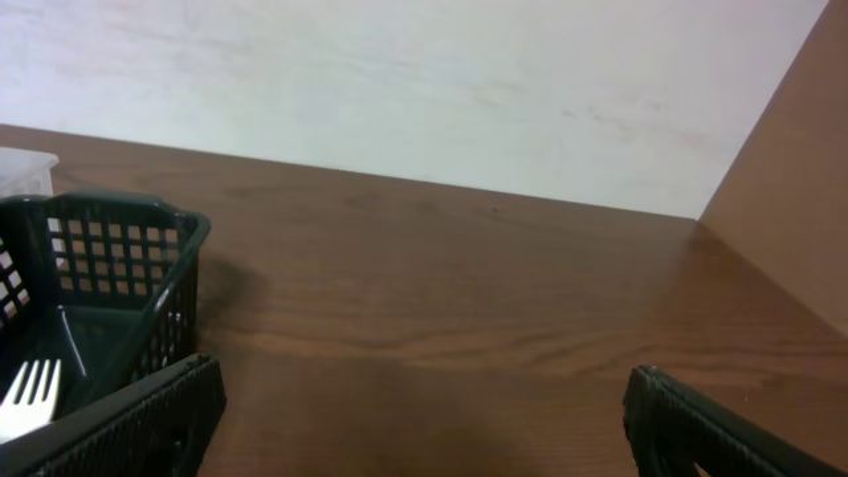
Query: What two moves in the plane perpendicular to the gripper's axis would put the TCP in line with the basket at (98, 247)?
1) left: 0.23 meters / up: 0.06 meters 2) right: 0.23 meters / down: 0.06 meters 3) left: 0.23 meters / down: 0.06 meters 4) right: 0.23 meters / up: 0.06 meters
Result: 3
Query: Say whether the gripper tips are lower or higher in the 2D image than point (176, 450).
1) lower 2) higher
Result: 2
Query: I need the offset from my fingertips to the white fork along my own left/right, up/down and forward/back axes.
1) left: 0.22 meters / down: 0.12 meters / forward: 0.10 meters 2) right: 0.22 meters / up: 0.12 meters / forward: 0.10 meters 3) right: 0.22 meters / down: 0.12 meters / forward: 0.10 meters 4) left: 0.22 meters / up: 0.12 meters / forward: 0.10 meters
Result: 1
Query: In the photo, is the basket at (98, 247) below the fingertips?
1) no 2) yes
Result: 1
